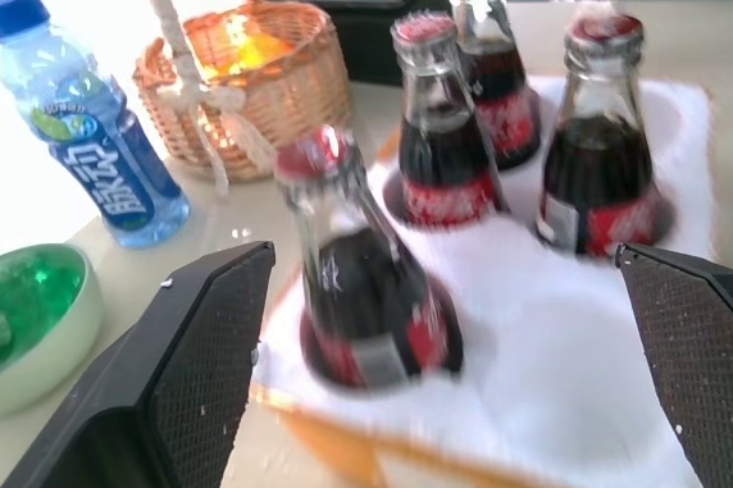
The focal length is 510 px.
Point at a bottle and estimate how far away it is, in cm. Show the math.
Location: (71, 103)
Opposite edges: (47, 143), (119, 87)
Span in pixels = √((119 − 47)² + (143 − 87)²) = 91 px
Real span ≈ 6.7 cm
Distance from the camera = focal length × real span ÷ span in pixels = 510 × 6.7 ÷ 91 = 37.5 cm
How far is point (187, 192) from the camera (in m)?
0.492
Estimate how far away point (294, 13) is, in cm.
54.4
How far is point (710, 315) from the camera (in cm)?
7.3
